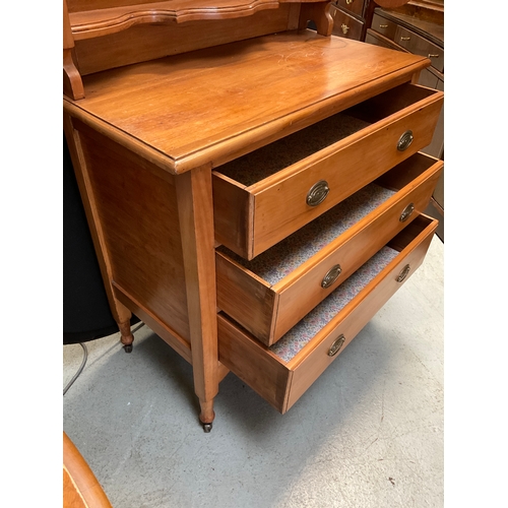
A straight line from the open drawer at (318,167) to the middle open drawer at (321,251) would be twenty-six centimetres long.
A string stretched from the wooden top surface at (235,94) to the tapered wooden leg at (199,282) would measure fifty-two centimetres.
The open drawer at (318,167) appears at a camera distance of one hundred sixty-five centimetres.
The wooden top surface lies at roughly one hundred seventy-one centimetres from the camera.
